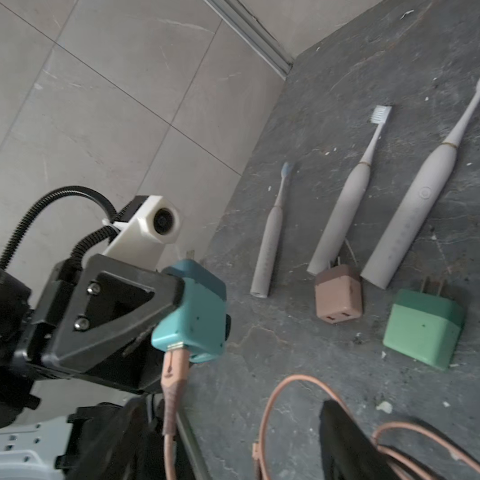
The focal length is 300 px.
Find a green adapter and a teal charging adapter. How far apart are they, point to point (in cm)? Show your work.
Green adapter: at (423, 330), depth ≈ 21.3 cm
Teal charging adapter: at (189, 319), depth ≈ 16.0 cm
Offset in the image plane ≈ 15.9 cm
Depth offset = 21.3 - 16.0 = 5.3 cm
Total distance = √(offset in the image plane² + depth offset²) = √(15.9² + 5.3²) = 16.8 cm
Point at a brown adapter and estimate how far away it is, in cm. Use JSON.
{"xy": [338, 293], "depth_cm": 29.0}
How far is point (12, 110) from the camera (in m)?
0.556
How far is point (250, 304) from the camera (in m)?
0.449
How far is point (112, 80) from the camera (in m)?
0.618
